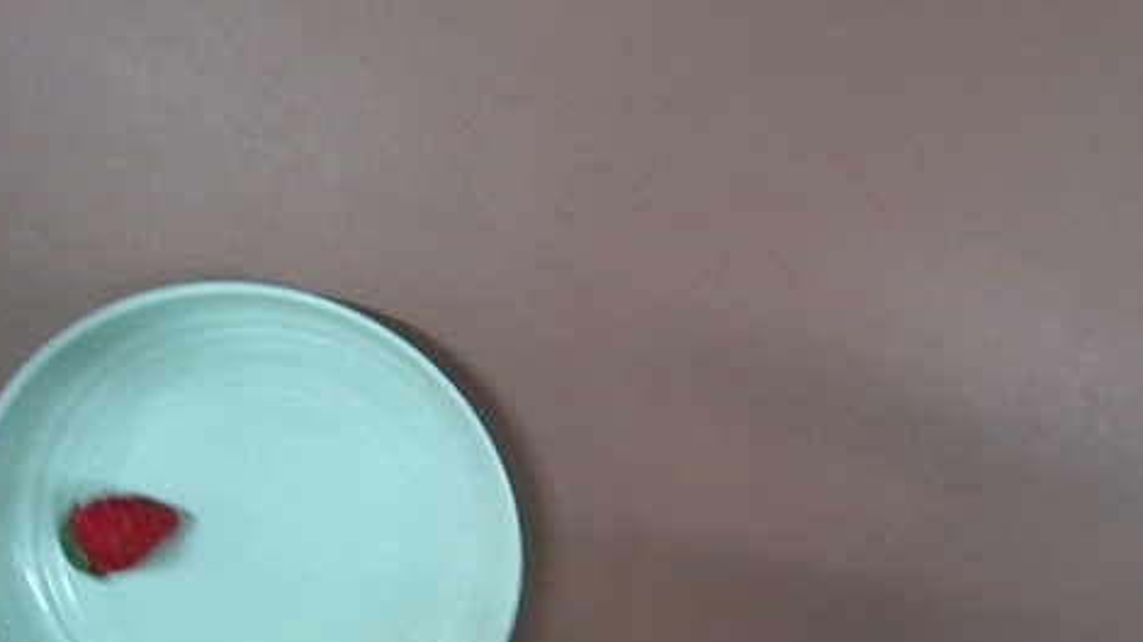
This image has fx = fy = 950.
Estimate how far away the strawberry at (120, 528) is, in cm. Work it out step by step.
Actual size ≈ 2.7 cm
Edges: (120, 497), (120, 570)
Apparent size = 570 − 497 = 73 px
Depth = focal length × actual size / apparent size = 950 × 2.7 / 73 = 35.1 cm
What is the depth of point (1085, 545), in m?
0.399
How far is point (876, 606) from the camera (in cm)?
39.6
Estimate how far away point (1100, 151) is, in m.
0.372
